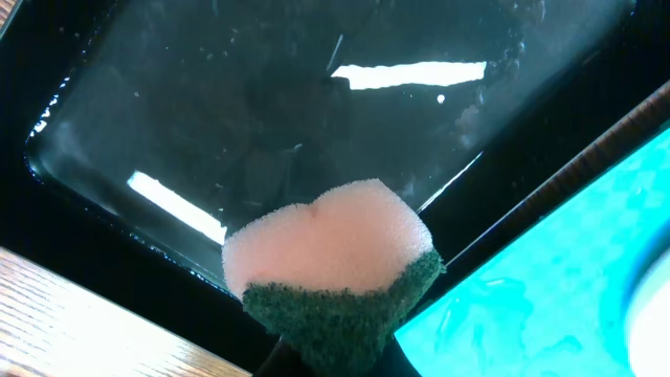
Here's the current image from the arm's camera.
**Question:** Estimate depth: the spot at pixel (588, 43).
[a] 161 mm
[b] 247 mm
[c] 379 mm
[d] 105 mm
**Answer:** [a] 161 mm

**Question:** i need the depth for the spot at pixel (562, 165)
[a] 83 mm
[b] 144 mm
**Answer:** [b] 144 mm

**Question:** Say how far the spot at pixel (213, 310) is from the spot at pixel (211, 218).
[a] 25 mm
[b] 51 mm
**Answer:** [b] 51 mm

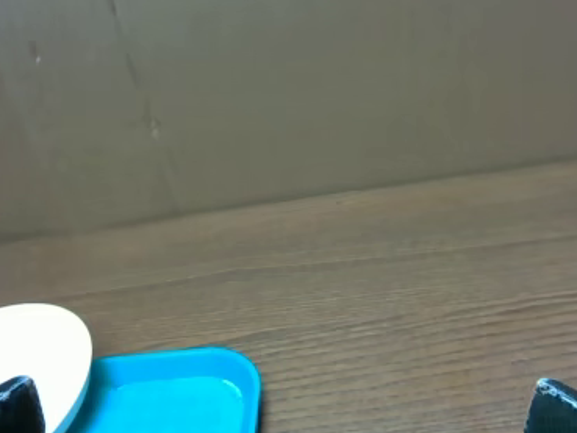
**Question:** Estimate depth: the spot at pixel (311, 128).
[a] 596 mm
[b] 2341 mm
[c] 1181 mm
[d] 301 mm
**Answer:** [a] 596 mm

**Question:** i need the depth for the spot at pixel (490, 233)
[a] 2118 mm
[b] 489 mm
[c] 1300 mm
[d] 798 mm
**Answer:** [b] 489 mm

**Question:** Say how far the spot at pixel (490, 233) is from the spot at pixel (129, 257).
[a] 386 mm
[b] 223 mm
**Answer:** [a] 386 mm

